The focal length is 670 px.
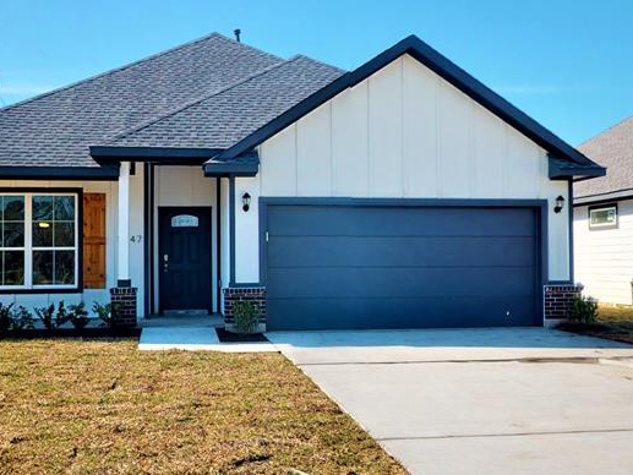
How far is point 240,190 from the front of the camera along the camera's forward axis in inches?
430

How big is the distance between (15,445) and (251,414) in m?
1.84

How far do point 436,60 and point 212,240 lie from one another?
5.30 m

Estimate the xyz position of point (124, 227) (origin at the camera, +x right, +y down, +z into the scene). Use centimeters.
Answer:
(-321, -17, 1108)

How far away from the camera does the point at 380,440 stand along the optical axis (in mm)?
5021

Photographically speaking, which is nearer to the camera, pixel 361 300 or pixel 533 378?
pixel 533 378

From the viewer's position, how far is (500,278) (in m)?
11.9

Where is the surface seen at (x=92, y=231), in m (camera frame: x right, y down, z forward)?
(-4.11, -0.10, 12.14)

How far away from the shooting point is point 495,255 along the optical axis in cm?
1192

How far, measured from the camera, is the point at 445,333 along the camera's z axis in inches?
434

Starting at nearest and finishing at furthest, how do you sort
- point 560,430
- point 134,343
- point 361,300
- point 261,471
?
point 261,471
point 560,430
point 134,343
point 361,300

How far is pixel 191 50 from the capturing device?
16.6m

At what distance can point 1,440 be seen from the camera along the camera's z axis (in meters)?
4.78

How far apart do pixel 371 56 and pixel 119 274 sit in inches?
218

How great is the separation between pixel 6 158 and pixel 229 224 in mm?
4130

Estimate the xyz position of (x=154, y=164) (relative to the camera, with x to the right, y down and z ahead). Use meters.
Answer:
(-3.02, -1.36, 12.40)

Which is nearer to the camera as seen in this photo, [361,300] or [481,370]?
[481,370]

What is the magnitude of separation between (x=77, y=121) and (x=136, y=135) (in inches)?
84.3

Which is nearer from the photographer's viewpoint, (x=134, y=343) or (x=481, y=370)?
(x=481, y=370)

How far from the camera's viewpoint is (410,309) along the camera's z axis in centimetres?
1160

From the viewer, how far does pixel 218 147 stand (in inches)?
454

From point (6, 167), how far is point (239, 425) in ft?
26.2

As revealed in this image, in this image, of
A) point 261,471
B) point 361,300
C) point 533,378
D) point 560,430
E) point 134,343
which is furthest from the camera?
point 361,300
